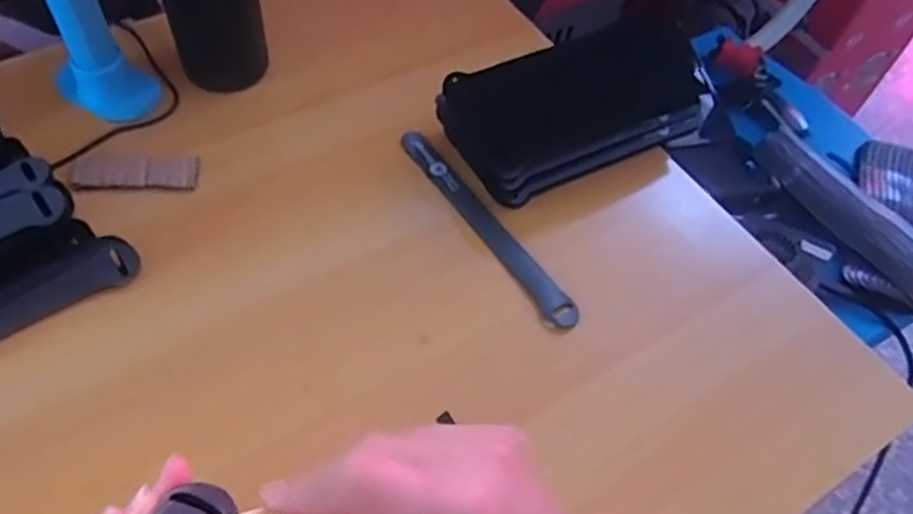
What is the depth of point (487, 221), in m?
0.503
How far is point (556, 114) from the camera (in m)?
0.520
